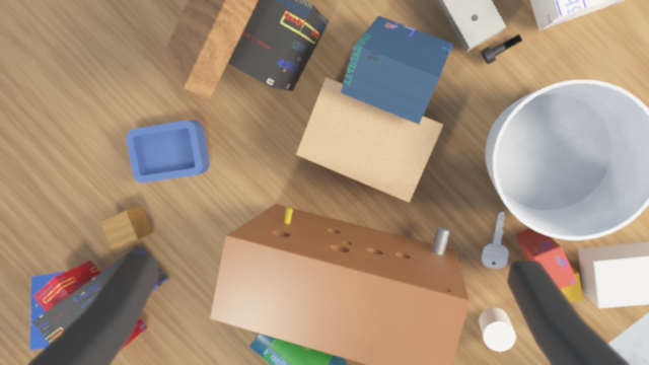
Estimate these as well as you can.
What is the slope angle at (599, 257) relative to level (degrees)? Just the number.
89
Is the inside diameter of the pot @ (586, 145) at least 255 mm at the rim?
No.
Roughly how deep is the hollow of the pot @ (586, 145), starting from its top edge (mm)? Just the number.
90
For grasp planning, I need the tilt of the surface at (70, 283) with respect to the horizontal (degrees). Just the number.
90
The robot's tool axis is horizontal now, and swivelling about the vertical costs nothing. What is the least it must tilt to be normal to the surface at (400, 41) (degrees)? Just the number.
30
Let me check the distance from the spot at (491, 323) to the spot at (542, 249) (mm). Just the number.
98
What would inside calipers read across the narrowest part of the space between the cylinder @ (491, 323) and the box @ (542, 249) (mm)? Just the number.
55
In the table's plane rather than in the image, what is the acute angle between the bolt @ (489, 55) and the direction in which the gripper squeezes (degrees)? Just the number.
30
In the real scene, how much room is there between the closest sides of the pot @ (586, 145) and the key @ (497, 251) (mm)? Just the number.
13
